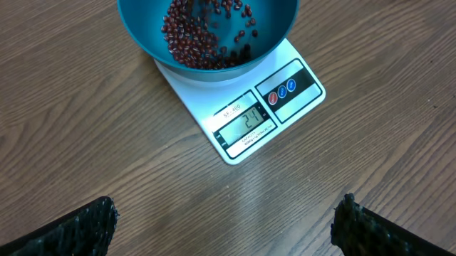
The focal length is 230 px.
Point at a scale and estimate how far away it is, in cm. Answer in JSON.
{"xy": [244, 109], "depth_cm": 27.2}
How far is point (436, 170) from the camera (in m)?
0.284
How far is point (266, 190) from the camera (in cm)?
27.4
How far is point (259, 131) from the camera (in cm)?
27.1
